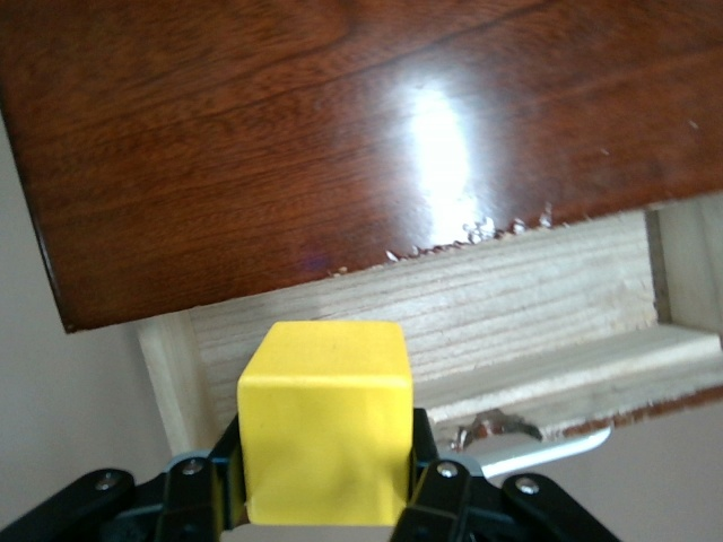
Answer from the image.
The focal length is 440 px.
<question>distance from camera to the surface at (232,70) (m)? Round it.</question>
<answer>0.17m</answer>
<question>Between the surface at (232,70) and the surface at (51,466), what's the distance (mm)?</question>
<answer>294mm</answer>
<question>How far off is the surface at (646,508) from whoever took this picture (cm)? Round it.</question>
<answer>43cm</answer>
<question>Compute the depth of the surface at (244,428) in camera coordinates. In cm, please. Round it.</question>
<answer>12cm</answer>
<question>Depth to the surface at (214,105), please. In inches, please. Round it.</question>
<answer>7in</answer>
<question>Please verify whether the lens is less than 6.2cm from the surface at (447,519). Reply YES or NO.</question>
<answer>NO</answer>
